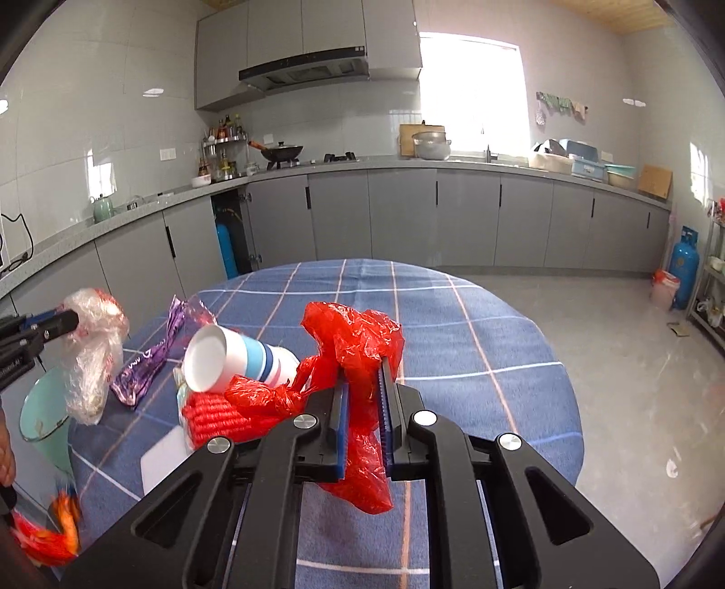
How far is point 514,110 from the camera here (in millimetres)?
1703

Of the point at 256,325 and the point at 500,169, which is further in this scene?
the point at 500,169

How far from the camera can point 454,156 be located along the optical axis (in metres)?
1.86

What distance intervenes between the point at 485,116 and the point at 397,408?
2511 mm

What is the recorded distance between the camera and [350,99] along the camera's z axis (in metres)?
1.85

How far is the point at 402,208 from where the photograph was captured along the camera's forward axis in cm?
170.3

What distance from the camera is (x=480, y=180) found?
60.84 inches

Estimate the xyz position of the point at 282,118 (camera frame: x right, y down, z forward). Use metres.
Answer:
(-0.643, -1.511, 1.957)

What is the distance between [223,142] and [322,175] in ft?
3.57

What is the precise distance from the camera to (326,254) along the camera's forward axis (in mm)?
1911

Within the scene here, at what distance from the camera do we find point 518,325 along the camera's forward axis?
0.31m

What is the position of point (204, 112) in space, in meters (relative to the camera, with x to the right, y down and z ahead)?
(-1.336, -1.596, 1.753)

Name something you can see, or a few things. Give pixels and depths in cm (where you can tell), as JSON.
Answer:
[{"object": "white block", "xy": [163, 458], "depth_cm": 16.9}, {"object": "blurred orange bag", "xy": [45, 535]}, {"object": "red plastic bag", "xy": [354, 335], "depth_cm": 11.1}, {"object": "purple wrapper", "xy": [150, 358], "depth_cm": 28.2}]

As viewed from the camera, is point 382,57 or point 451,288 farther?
point 382,57

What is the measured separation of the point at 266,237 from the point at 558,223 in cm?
211.1

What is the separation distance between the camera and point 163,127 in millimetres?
1359

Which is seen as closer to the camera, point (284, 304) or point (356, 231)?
point (284, 304)

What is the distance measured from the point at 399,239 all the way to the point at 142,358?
1.69 m
